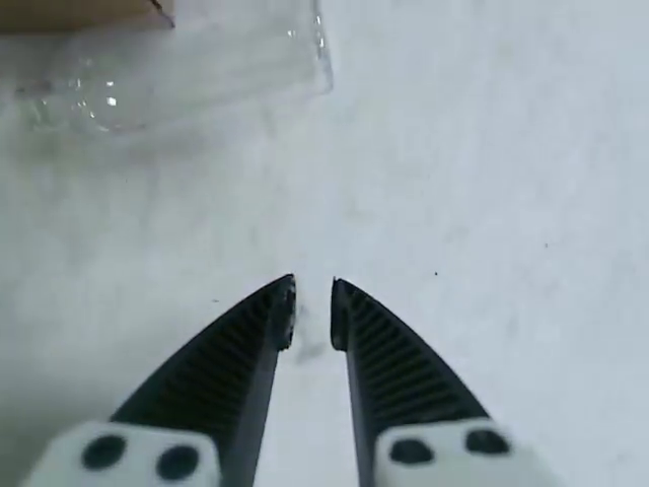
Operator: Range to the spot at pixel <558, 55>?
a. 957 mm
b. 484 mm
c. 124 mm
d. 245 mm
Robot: d.
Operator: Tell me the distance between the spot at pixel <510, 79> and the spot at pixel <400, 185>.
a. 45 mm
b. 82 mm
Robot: b.
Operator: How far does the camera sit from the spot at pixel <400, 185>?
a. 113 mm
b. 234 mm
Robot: b.
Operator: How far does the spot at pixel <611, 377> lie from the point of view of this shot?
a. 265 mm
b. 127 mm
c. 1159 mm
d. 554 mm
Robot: a.
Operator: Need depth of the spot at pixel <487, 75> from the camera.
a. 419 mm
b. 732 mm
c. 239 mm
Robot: c.
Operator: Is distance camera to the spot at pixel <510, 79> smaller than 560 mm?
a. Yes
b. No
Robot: a.
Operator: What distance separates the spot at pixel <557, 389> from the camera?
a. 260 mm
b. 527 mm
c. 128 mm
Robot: a.
